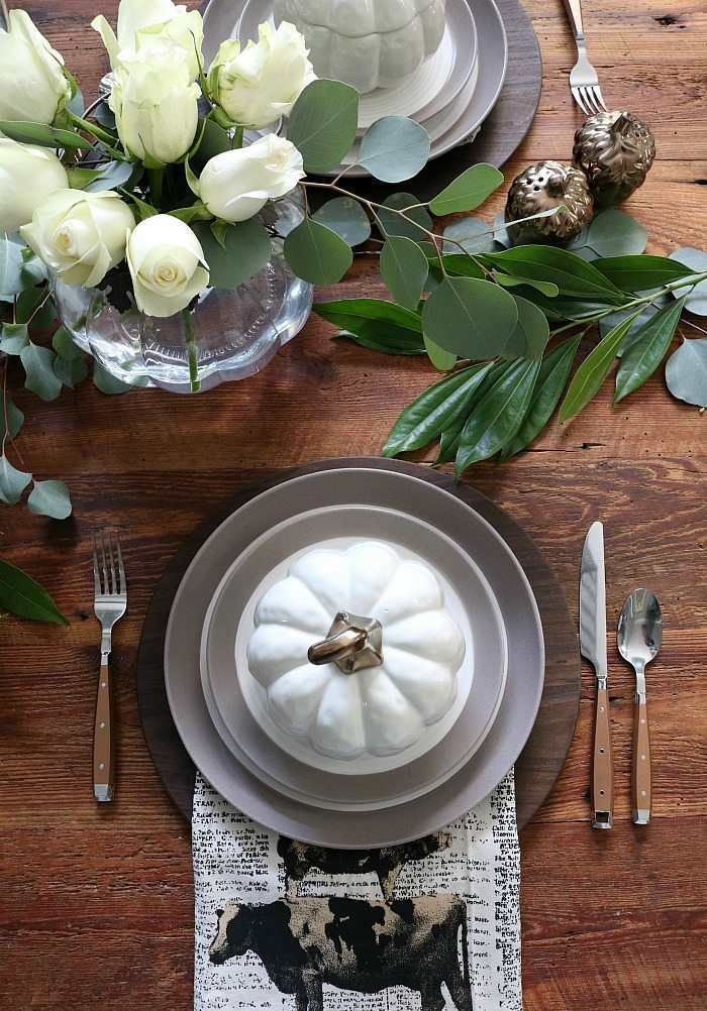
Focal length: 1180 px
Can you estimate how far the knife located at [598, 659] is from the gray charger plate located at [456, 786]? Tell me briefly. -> 5.8 inches or so.
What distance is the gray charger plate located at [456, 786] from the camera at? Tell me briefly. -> I'd say 33.3 inches.
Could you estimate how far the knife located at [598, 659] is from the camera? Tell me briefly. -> That's 35.1 inches.
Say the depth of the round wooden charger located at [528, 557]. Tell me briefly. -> 36.0 inches from the camera.
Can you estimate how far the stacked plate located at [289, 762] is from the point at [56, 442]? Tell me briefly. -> That's roughly 12.8 inches.
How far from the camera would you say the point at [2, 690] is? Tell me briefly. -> Approximately 35.8 inches.
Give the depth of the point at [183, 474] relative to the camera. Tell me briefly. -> The depth is 37.3 inches.
